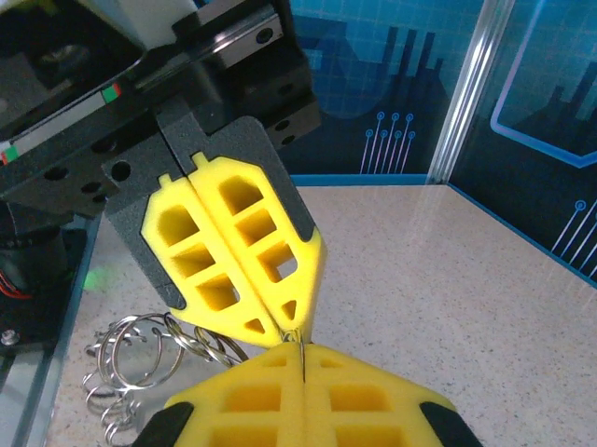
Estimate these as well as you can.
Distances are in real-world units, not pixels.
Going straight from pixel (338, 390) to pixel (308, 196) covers 62.5 centimeters.
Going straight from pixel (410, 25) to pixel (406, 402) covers 79.6 centimeters.
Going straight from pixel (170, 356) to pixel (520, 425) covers 33.4 centimeters.
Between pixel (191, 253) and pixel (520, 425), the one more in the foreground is pixel (191, 253).
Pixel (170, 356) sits 34.8 centimeters from the camera.
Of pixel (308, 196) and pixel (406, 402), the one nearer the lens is pixel (406, 402).
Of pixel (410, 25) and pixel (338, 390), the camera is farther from pixel (410, 25).
